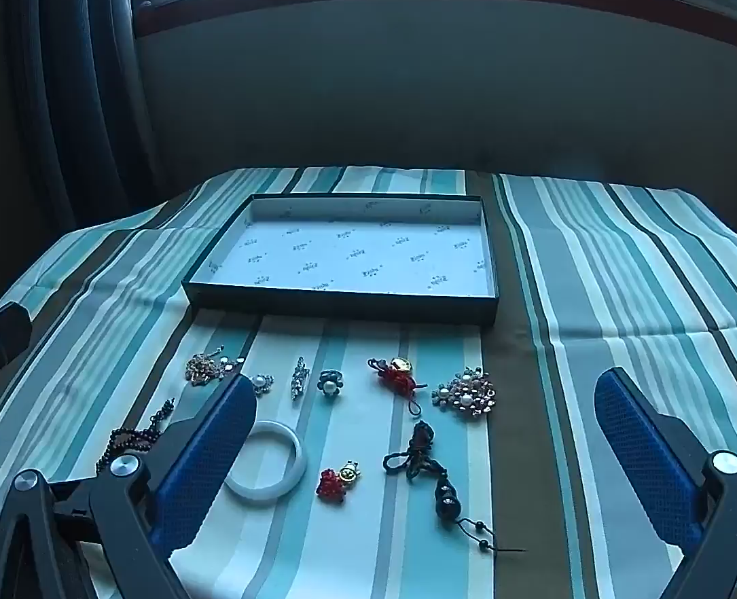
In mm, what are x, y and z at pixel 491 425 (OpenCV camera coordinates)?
(94, 101, 306)

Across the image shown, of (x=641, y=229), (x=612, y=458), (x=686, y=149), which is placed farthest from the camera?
(x=686, y=149)

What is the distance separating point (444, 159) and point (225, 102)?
574 millimetres

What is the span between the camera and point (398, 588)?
0.217 metres

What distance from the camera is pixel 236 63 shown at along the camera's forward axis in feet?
2.796

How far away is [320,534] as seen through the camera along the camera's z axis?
0.252 m

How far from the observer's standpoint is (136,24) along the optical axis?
2.599 feet

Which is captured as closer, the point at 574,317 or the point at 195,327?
the point at 574,317

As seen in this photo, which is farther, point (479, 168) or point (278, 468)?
point (479, 168)

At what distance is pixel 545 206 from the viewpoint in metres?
0.604

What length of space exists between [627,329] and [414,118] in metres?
0.709

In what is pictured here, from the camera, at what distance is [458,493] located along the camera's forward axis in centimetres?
26.6

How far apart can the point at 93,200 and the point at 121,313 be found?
0.641m

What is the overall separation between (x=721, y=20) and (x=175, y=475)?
47.48 inches

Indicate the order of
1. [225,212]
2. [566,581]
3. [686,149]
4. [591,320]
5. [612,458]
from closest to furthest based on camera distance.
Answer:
1. [566,581]
2. [612,458]
3. [591,320]
4. [225,212]
5. [686,149]

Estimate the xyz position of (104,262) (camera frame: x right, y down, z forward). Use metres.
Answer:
(-0.403, -0.044, 0.535)

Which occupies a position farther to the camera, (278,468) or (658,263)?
(658,263)

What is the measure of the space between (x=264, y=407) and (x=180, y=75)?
3.091 ft

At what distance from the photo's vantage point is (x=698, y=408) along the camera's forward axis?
0.274m

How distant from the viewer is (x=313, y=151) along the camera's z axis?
0.979 meters

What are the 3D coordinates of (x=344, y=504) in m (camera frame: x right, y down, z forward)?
(-0.021, 0.145, 0.269)

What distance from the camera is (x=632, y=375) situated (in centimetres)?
31.7

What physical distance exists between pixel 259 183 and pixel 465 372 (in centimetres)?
56.3
